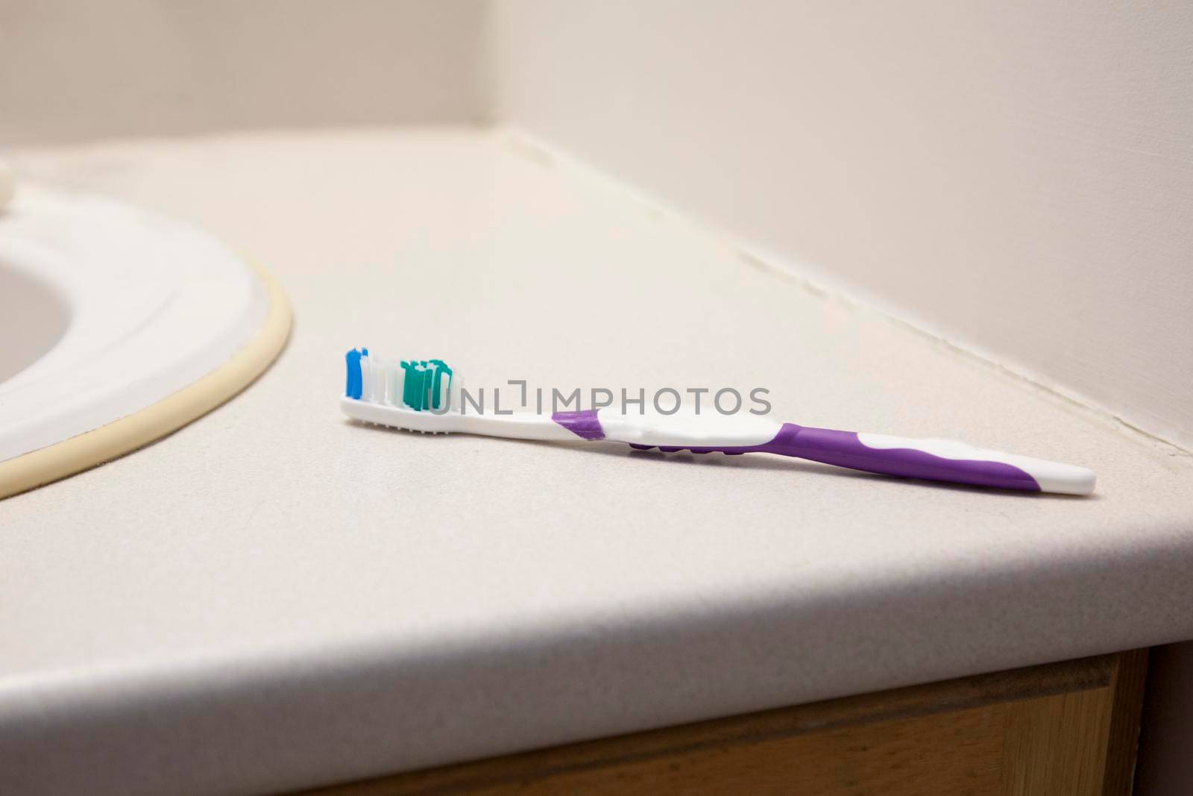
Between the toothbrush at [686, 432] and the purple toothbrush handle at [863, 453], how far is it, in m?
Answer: Close to 0.04 meters.
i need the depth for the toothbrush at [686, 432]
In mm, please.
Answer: It's 346 millimeters away.
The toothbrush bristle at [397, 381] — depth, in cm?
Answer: 38 centimeters or so.
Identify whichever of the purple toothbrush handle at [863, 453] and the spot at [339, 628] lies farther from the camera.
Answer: Farther: the purple toothbrush handle at [863, 453]
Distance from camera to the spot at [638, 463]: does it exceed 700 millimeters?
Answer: No
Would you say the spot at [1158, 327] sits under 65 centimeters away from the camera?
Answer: Yes
